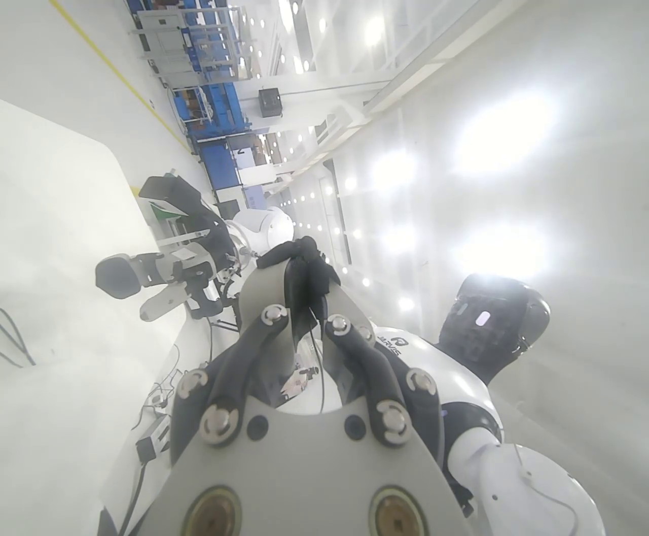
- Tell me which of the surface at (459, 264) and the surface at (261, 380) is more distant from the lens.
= surface at (459, 264)
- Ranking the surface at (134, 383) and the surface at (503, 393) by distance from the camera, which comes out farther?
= surface at (503, 393)
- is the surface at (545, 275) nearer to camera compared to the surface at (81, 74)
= no
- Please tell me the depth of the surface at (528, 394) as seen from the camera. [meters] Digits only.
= 2.90
